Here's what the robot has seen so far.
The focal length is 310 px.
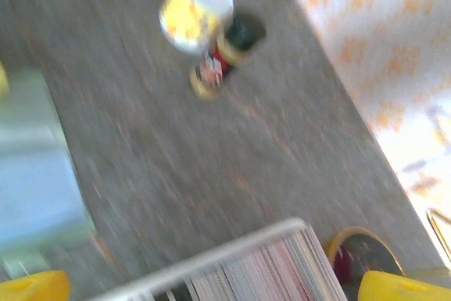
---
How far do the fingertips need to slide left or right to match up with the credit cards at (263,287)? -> Seen from the wrist camera, the credit cards at (263,287) is offset from the fingertips by 3.9 cm to the right.
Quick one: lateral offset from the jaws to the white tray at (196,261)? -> To line the gripper up with the white tray at (196,261), it needs to move 1.5 cm to the left.
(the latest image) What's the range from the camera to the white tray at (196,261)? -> Looking through the camera, the white tray at (196,261) is about 25.0 cm away.
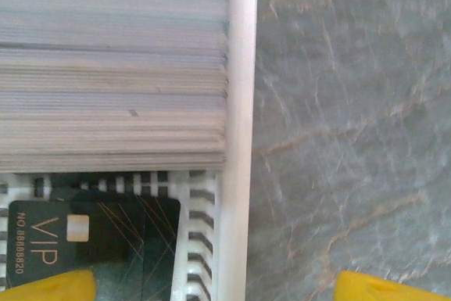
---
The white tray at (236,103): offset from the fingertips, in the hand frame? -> Reaching the white tray at (236,103) means the fingers travel 0.6 cm to the right, 4.9 cm up and 2.9 cm forward.
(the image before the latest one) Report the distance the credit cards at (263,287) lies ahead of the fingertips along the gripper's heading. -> Along where the gripper points, the separation between its tips and the credit cards at (263,287) is 11.4 cm.
